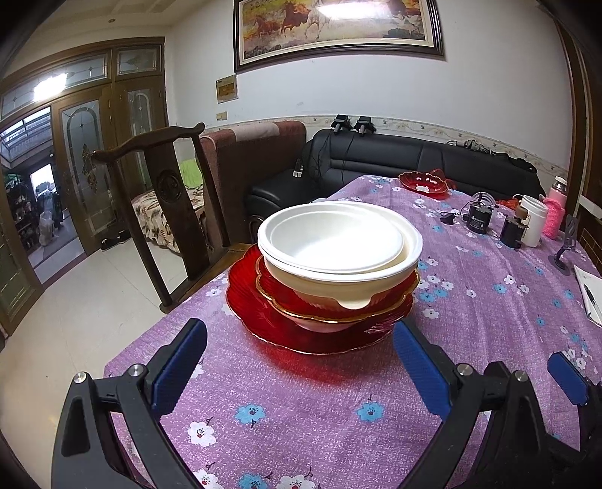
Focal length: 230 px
Prompt: Does the point at (333,434) sit beyond the 10in mark from the camera?
Response: Nope

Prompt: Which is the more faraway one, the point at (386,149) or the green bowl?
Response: Green bowl not found

Prompt: Locate a red gold-rimmed bowl with one point.
Response: (391,292)

Prompt: Can you tell how far the wooden chair is from the camera?
Response: 24.3in

